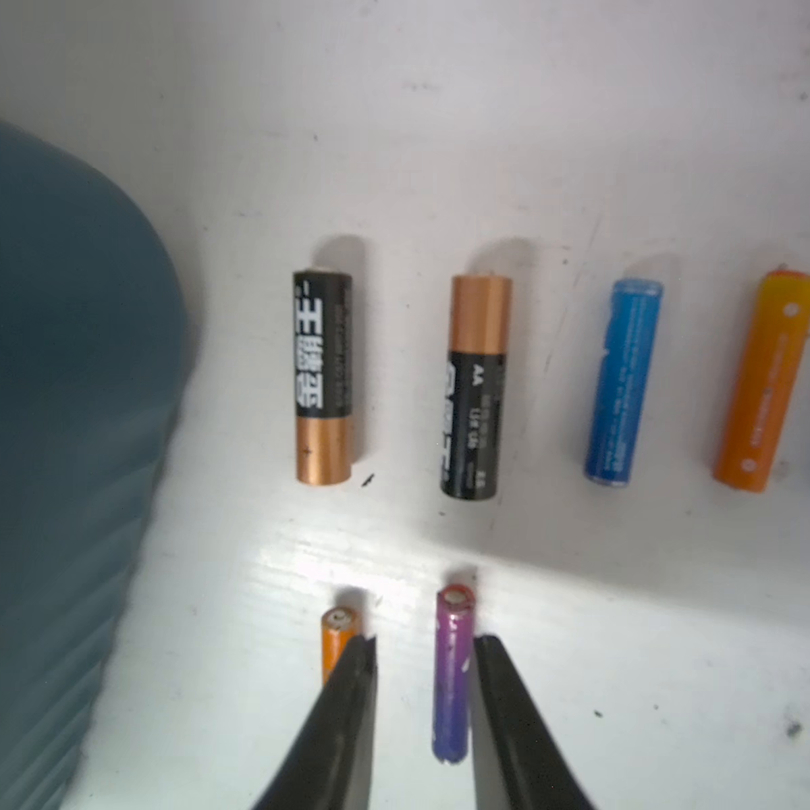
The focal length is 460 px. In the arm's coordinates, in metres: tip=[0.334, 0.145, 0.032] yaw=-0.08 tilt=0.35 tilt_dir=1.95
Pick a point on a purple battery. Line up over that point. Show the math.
Purple battery: at (453, 651)
Spot straight below the gripper: (430, 588)
Error right in the picture ~ 0.007 m
Error up in the picture ~ -0.012 m
Picture right, in the arm's axes = (cos(yaw), sin(yaw)) = (cos(-0.08), sin(-0.08)) = (0.997, -0.080)
Picture up, in the arm's axes = (-sin(yaw), cos(yaw)) = (0.080, 0.997)
Move = error right * picture right + error up * picture up = 0.007 * (0.997, -0.080) + (-0.012) * (0.080, 0.997) = (0.006, -0.013) m
Target = tip + move = (0.334, 0.145) + (0.006, -0.013) = (0.340, 0.132) m
Length of the move = sqrt(0.006**2 + (-0.013)**2) = 0.014 m
Lined up already (within 0.02 m)? 0.014 < 0.02, so yes
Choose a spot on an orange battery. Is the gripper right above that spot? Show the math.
Orange battery: at (786, 293)
Spot straight below the gripper: (430, 588)
Error right in the picture ~ 0.074 m
Error up in the picture ~ 0.071 m
Picture right, in the arm's axes = (cos(yaw), sin(yaw)) = (cos(-0.08), sin(-0.08)) = (0.997, -0.080)
Picture up, in the arm's axes = (-sin(yaw), cos(yaw)) = (0.080, 0.997)
Move = error right * picture right + error up * picture up = 0.074 * (0.997, -0.080) + 0.071 * (0.080, 0.997) = (0.079, 0.065) m
Target = tip + move = (0.334, 0.145) + (0.079, 0.065) = (0.413, 0.210) m
Length of the move = sqrt(0.079**2 + 0.065**2) = 0.102 m
Lined up (within 0.02 m)? 0.102 >= 0.02, so no
